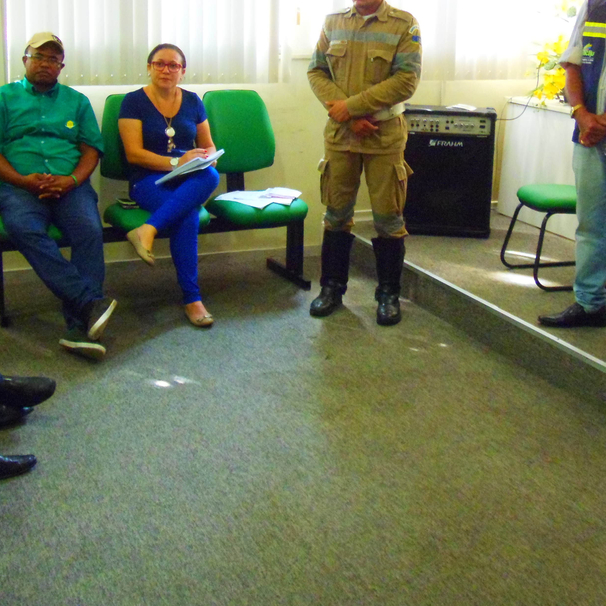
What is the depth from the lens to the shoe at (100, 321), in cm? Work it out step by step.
Opposite edges: (109, 297), (89, 338)
True size across the line of sight ≈ 20.6 cm
Size in the image = √((109 - 89)² + (338 - 297)²) = 46 px
Focal length ≈ 920 px
Distance from the camera = focal length · true size / size in the image = 920 · 20.6 / 46 = 412.0 cm
